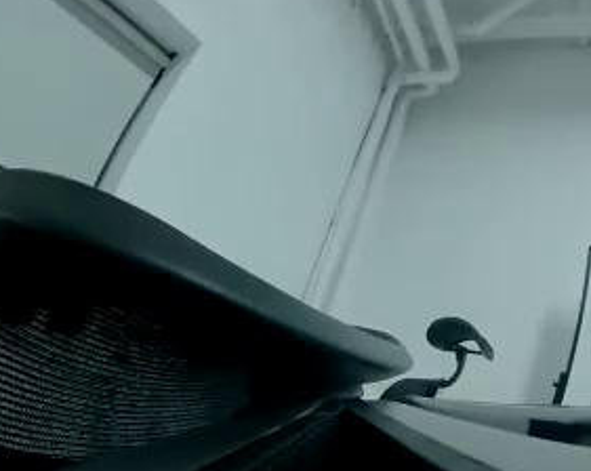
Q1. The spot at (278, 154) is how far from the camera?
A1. Roughly 134cm.

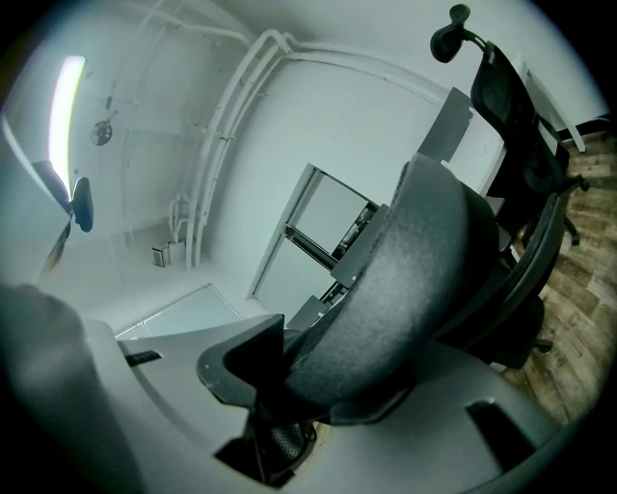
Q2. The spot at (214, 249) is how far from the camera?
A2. Roughly 217cm.

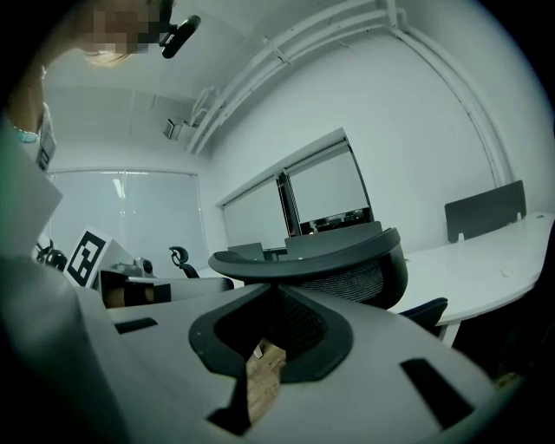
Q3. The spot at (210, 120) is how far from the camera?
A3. Roughly 146cm.

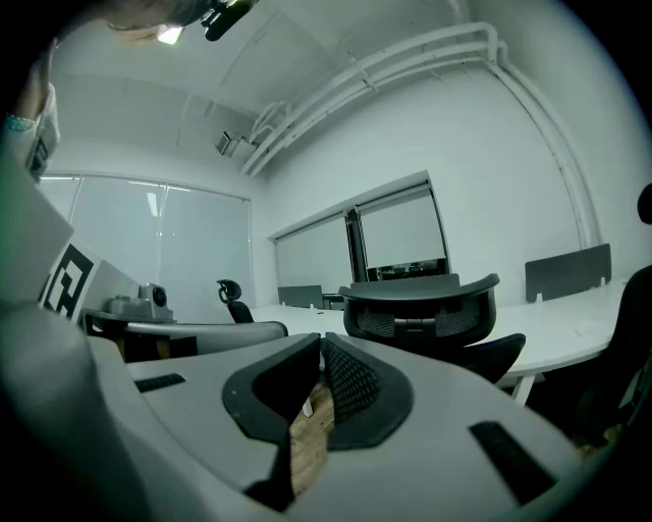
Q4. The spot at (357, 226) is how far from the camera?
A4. Roughly 148cm.

